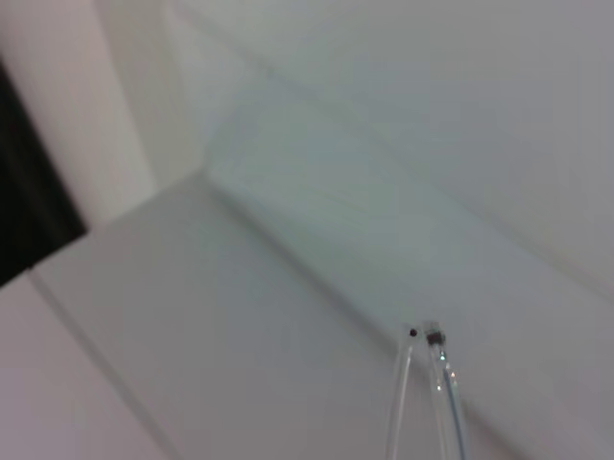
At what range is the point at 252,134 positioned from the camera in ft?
2.723

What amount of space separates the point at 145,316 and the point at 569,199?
63.4 centimetres

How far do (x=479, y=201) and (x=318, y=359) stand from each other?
1.261 ft

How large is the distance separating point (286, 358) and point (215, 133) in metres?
0.367

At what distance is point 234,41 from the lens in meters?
0.739

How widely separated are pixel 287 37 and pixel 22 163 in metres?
1.369

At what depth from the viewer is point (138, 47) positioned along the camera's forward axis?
957mm

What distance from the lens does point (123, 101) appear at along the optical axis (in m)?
1.138

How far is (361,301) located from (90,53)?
2.392ft

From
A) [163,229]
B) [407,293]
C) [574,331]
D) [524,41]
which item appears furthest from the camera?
[163,229]

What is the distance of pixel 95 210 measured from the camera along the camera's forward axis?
1.808 meters

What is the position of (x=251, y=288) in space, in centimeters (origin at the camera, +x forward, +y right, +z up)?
(91.1, -9.7, -9.0)

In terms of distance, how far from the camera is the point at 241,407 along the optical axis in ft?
2.651

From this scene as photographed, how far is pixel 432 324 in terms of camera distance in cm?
74.2

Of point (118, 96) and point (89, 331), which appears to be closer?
point (89, 331)

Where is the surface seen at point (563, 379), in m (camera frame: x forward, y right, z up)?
(0.612, 0.261, -0.154)

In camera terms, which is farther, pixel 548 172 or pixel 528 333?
pixel 528 333

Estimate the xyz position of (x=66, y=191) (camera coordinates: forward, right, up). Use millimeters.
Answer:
(1977, -832, 136)

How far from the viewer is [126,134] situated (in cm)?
123.1

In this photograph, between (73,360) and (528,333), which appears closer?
(528,333)

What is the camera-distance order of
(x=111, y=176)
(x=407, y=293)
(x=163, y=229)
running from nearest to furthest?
(x=407, y=293)
(x=163, y=229)
(x=111, y=176)

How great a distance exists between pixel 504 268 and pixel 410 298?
0.179 meters

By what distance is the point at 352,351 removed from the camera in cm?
85.2
